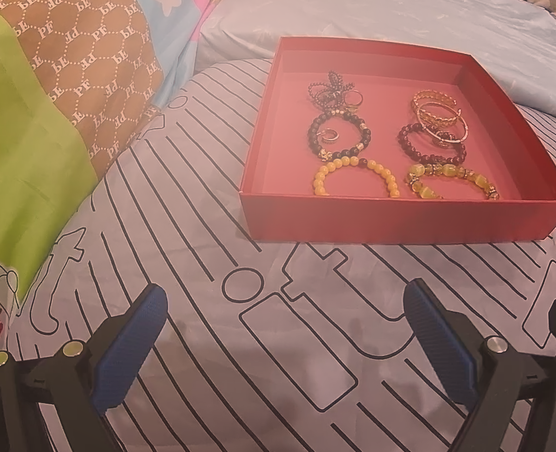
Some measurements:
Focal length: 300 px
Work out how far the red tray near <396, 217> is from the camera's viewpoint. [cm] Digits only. 16.9
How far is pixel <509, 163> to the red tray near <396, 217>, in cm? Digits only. 17.1
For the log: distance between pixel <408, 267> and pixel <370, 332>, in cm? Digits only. 5.1
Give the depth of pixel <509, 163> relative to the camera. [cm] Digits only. 22.5
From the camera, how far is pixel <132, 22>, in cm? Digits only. 24.1
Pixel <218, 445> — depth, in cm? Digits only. 13.4
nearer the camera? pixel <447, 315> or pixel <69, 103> pixel <447, 315>
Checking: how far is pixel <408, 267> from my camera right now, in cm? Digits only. 18.5
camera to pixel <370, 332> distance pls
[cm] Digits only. 16.6
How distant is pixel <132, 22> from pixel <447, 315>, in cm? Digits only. 35.5
